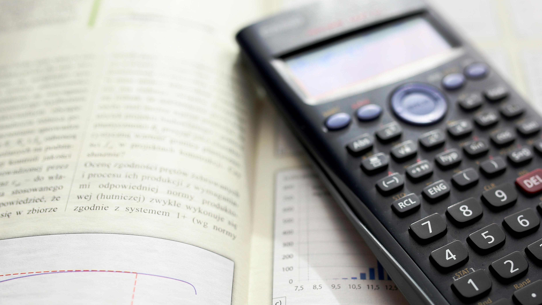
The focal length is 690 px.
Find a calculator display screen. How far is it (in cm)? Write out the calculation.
Position in the image: (365, 57)
Endpoints: (294, 79), (441, 35)
Span in pixels = √((441 - 294)² + (79 - 35)²) = 153 px
Physical span ≈ 6.2 cm
Depth = focal length × physical span / span in pixels = 690 × 6.2 / 153 = 28.0 cm
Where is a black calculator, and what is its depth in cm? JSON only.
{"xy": [455, 176], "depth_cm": 23.6}
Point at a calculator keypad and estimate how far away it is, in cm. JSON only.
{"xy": [494, 208], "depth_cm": 22.9}
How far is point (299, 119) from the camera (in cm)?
25.8
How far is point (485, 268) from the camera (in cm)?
21.5
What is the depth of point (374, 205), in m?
0.231
